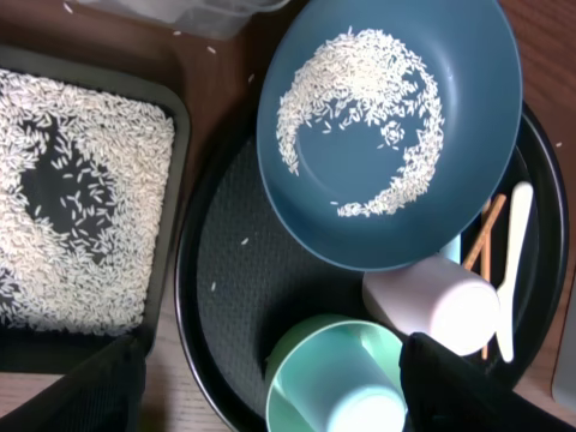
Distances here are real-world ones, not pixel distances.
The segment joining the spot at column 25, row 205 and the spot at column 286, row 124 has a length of 18.1 centimeters.
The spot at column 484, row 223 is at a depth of 34.7 centimeters.
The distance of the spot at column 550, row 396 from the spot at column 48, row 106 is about 54.6 centimeters.
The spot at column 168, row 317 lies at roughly 28.7 centimeters from the camera.
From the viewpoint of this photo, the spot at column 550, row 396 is 42.7 centimeters away.
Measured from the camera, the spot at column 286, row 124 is 26.6 centimeters away.
